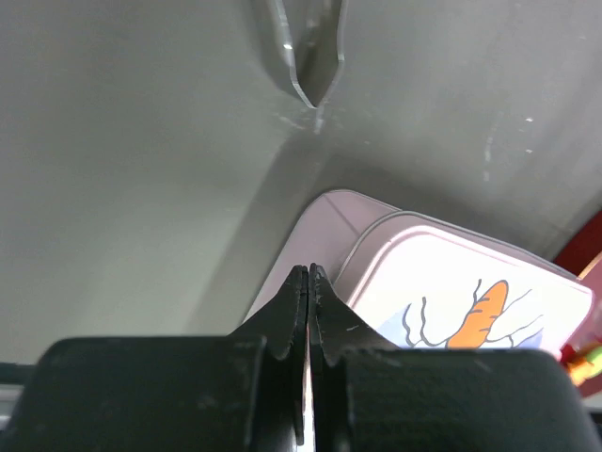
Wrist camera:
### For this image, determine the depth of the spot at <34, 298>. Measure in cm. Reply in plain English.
About 16.2cm.

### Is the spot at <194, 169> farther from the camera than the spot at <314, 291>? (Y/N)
Y

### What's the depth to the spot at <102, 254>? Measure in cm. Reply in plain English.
The depth is 16.2cm.

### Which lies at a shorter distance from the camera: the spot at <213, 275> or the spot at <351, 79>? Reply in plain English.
It looks like the spot at <351, 79> is nearer.

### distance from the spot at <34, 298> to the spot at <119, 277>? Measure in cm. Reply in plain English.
Roughly 3.6cm.

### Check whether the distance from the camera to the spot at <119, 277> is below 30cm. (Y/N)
Y

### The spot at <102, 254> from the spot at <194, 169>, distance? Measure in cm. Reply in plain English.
5.7cm

